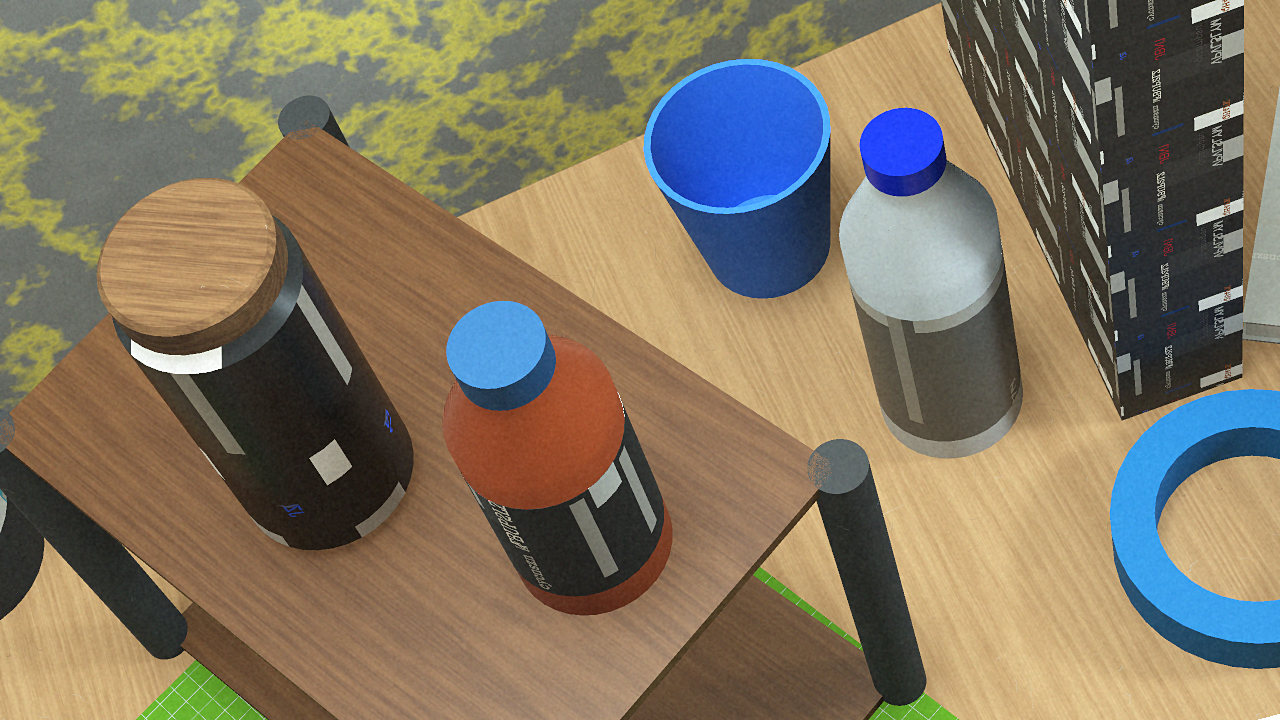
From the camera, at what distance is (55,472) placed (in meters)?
0.89

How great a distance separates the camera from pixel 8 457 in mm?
900

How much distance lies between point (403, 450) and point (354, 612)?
5.7 centimetres

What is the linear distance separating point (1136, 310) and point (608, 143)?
0.58 m

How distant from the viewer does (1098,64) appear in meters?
0.81

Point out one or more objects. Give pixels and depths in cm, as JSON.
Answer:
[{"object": "bottle", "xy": [930, 291], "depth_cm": 91.1}]

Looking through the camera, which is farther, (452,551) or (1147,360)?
(1147,360)

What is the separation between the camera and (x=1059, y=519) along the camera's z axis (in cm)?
99.6

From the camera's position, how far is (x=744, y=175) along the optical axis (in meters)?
1.09

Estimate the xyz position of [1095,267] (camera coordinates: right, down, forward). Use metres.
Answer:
(0.175, -0.036, 0.943)

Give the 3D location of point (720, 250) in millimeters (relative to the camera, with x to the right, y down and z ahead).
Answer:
(34, -46, 1040)

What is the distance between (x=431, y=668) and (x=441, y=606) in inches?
0.89

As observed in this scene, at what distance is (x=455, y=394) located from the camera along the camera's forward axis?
0.74 meters

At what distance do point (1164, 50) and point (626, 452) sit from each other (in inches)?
8.97

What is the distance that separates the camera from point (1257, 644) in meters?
0.93

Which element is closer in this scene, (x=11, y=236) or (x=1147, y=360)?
(x=1147, y=360)

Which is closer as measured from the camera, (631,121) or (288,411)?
(288,411)

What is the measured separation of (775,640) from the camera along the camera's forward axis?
0.99 meters
